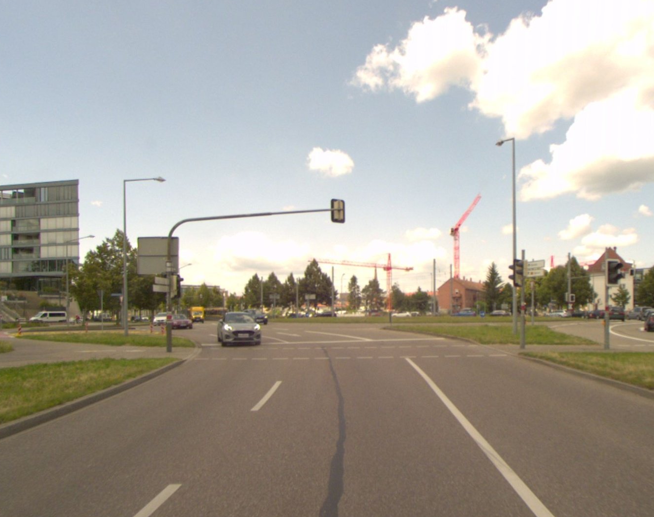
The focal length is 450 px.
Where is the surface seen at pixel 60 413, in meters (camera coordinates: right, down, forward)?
(-4.34, 2.57, 7.49)

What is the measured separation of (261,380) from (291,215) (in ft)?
30.3

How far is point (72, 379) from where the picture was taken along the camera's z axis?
11.2m

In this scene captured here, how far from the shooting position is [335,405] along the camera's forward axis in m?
7.64

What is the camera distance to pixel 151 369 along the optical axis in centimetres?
1283

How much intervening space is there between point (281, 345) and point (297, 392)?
12.8 metres

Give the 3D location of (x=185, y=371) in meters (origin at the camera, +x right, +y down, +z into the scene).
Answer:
(-4.15, 3.37, 13.39)

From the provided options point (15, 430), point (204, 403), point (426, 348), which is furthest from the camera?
point (426, 348)

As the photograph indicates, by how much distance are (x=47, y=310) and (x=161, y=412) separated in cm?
8381

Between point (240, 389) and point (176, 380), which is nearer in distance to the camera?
point (240, 389)

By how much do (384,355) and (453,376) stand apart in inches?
211

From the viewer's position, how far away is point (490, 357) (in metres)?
13.8

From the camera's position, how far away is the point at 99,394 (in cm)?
903

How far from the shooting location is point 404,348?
59.5 feet

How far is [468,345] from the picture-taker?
18555 millimetres

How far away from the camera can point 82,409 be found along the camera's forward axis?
7.96 m

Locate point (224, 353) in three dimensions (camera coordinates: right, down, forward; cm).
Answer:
(-412, 394, 1834)

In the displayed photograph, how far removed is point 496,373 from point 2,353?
17.3 meters

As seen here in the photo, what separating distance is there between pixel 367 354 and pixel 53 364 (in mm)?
10149

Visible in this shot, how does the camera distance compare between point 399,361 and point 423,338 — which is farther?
point 423,338

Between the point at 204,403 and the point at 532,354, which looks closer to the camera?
the point at 204,403

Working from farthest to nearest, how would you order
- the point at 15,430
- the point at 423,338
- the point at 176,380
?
the point at 423,338 → the point at 176,380 → the point at 15,430

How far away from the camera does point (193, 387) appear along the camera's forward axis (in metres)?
10.5
